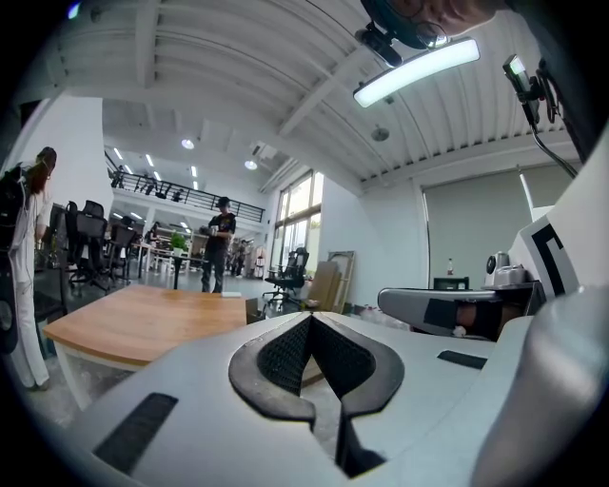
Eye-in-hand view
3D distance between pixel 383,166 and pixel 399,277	188 cm.
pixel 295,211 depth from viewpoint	534 cm.
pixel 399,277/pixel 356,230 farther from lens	Pixel 356,230.
